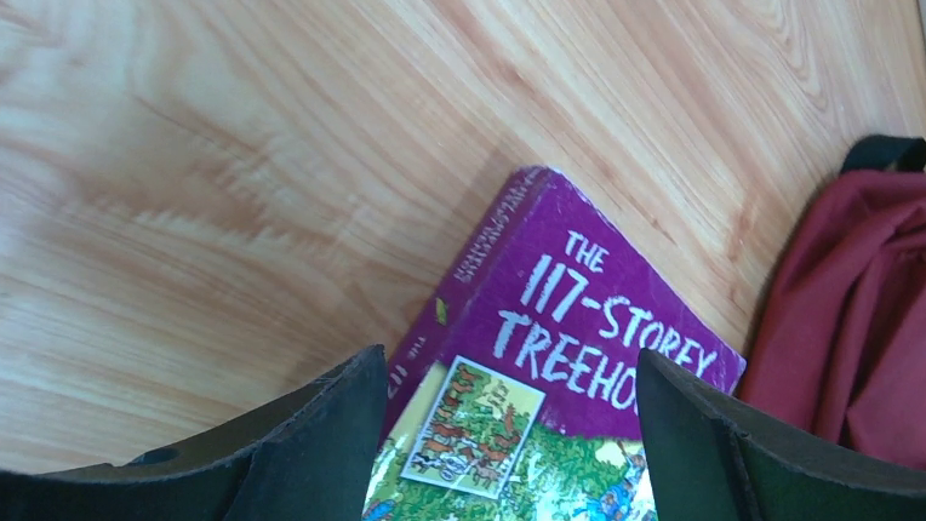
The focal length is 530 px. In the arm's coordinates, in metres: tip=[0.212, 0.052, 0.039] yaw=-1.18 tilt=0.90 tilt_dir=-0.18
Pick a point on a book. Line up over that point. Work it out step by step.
Book: pixel (573, 304)
Going straight down, the gripper lands at: (486, 347)
Offset right in the picture ≈ 0.033 m
Offset up in the picture ≈ 0.010 m
Picture right, in the arm's axes = (cos(yaw), sin(yaw)) = (cos(-1.18), sin(-1.18)) = (0.381, -0.925)
Picture up, in the arm's axes = (-sin(yaw), cos(yaw)) = (0.925, 0.381)
Move = offset right * picture right + offset up * picture up = 0.033 * (0.381, -0.925) + 0.010 * (0.925, 0.381) = (0.022, -0.027) m
Target = tip + move = (0.212, 0.052) + (0.022, -0.027) = (0.234, 0.025) m
Length of the move = sqrt(0.022^2 + (-0.027)^2) = 0.035 m
Already lined up (within 0.02 m)? 0.035 >= 0.02, so no
